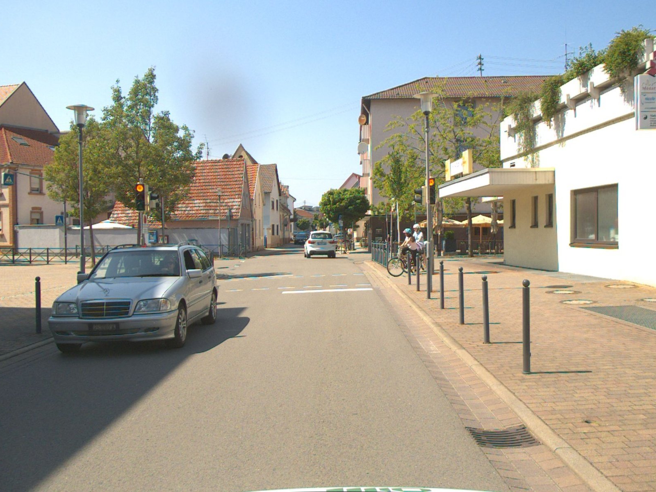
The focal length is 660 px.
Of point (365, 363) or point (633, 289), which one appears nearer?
point (365, 363)

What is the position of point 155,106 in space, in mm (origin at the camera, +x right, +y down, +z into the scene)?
(-6941, -5350, 26768)

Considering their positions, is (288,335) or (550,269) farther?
(550,269)

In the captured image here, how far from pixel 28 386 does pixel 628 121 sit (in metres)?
14.3

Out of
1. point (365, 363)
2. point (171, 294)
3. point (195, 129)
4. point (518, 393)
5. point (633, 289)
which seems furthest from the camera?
point (195, 129)

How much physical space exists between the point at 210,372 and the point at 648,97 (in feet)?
34.5

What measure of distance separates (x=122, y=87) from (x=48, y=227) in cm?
3013

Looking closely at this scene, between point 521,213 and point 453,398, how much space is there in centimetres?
1826

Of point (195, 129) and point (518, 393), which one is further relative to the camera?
point (195, 129)

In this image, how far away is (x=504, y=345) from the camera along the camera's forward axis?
347 inches

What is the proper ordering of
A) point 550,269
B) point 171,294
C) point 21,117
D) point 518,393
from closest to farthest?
point 518,393
point 171,294
point 550,269
point 21,117

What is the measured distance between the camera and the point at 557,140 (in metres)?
20.1

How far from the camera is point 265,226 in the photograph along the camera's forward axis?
72677 mm

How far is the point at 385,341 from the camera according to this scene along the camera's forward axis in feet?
31.3

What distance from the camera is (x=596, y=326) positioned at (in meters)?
9.77

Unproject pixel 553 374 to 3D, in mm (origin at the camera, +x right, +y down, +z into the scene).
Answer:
(2402, 1310, 7010)

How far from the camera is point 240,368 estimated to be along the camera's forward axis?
776 cm

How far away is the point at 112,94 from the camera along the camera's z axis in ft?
86.4

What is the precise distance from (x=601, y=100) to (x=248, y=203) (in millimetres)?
42806

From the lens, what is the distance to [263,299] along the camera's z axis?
15902mm

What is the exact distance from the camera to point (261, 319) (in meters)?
12.3

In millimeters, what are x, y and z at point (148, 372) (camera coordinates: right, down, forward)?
(-2059, 1381, 7635)

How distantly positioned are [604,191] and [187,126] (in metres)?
17.3
